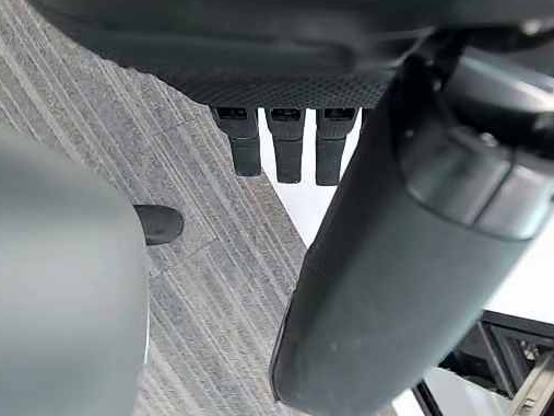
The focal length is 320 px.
the spot at [457, 367] range from camera: 19.5 inches
point-to-point distance the spot at [494, 264]–the spot at [266, 22]: 1.8 inches
camera-to-spot at [72, 227] distance: 5.5 inches
the spot at [502, 342] farther than the spot at [266, 22] by: 13.2 inches
